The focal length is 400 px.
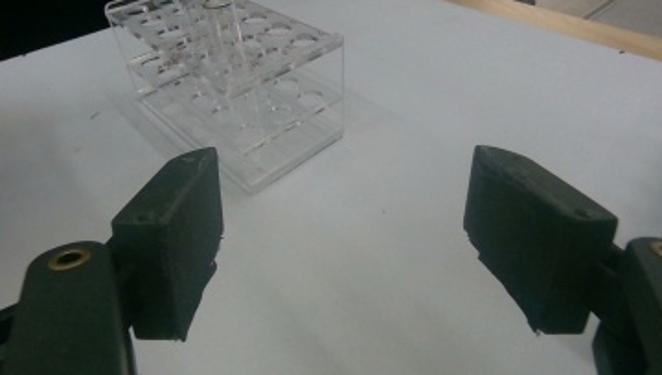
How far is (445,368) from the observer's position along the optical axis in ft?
0.556

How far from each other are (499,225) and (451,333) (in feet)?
0.353

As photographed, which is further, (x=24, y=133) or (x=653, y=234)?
(x=24, y=133)

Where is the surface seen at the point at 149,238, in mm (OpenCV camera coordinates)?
(-31, 9, 68)

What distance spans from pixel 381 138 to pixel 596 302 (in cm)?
21.1

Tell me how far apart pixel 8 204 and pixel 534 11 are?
0.531 metres

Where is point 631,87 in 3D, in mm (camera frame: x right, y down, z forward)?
(231, -77, 313)

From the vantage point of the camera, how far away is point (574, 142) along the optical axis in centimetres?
26.9

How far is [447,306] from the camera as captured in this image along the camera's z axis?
0.189m

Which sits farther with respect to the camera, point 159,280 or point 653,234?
point 653,234

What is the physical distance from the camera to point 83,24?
521 millimetres

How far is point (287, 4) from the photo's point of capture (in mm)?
442

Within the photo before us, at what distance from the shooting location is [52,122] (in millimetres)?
296

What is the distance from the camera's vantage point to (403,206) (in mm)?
232

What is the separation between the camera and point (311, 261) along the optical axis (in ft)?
0.679

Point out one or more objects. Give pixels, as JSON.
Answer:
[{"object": "clear tube", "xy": [223, 41]}, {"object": "acrylic rack", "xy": [295, 103]}]

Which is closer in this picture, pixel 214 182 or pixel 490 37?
pixel 214 182

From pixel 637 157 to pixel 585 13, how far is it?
2.247 metres
